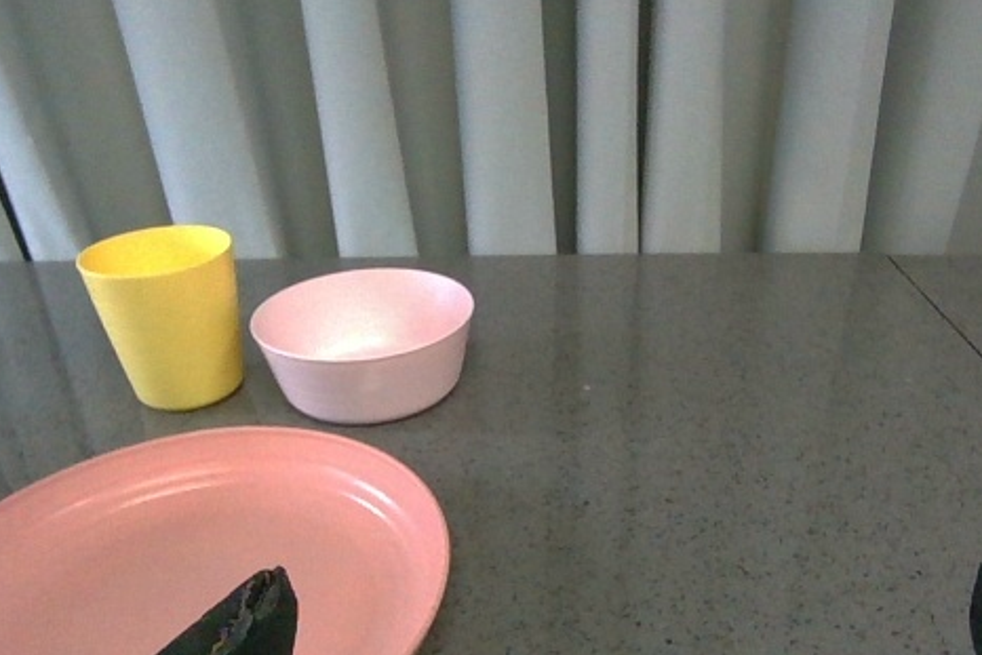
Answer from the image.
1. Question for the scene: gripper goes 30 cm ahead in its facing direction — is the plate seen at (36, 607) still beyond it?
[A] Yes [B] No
B
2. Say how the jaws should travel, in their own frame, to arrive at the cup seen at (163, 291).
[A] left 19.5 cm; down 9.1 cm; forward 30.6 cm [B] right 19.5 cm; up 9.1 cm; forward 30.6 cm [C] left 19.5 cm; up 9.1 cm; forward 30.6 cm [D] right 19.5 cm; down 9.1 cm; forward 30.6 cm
A
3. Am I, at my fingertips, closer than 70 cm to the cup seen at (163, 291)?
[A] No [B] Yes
B
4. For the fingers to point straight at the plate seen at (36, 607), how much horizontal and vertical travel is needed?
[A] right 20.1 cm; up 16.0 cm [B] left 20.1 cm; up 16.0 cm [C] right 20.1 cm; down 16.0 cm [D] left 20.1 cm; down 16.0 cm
D
